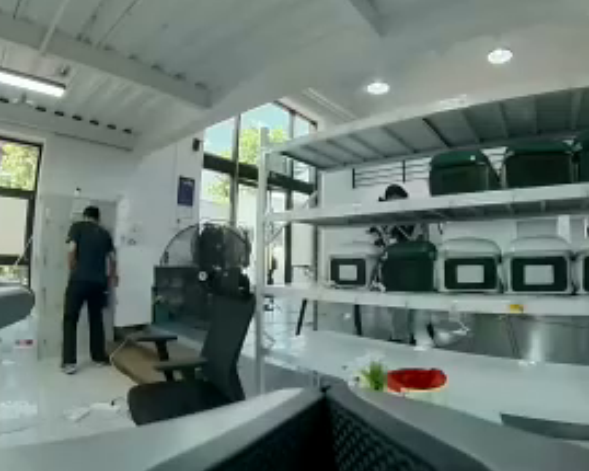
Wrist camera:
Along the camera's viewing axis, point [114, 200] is 403 cm out.
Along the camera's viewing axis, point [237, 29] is 223 cm out.
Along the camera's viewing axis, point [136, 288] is 411 cm out.
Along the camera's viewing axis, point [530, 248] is 115 cm out.
